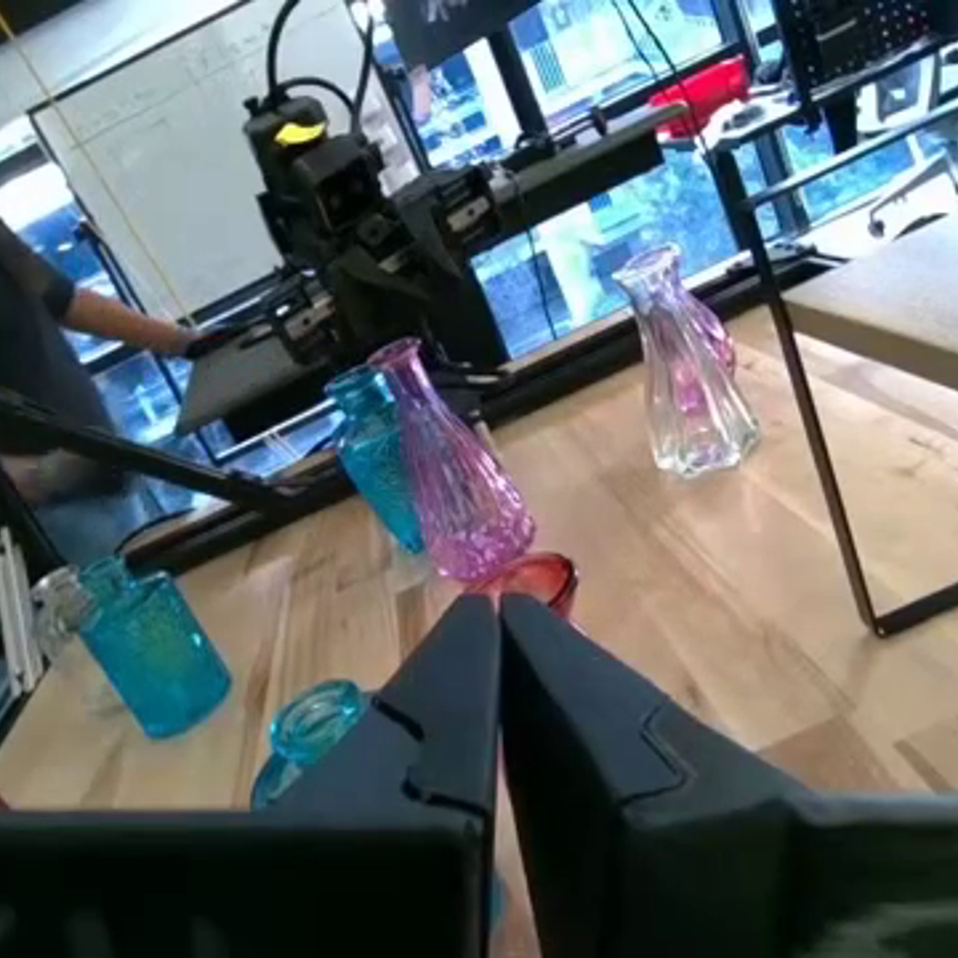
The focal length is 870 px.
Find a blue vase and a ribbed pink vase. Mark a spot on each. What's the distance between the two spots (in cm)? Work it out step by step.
Blue vase: pixel (373, 440), depth ≈ 56.1 cm
Ribbed pink vase: pixel (480, 528), depth ≈ 53.3 cm
Offset in the image plane ≈ 8.7 cm
Depth offset = 56.1 - 53.3 = 2.8 cm
Total distance = sqrt(offset in the image plane^2 + depth offset^2) = sqrt(8.7^2 + 2.8^2) = 9.1 cm
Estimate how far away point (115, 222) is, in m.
3.237
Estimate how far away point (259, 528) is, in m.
0.789
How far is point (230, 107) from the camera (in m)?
3.084
